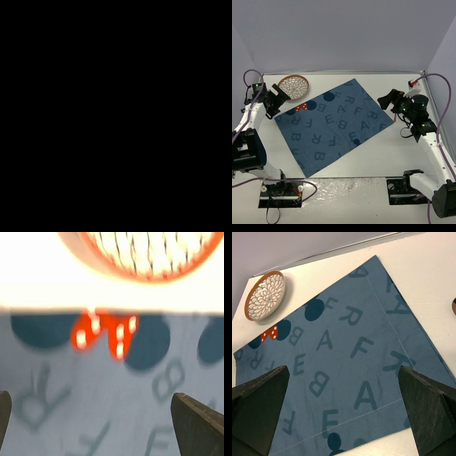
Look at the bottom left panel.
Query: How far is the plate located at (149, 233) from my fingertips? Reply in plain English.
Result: Distance from the fingertips to the plate located at (149, 233): 19.9 centimeters.
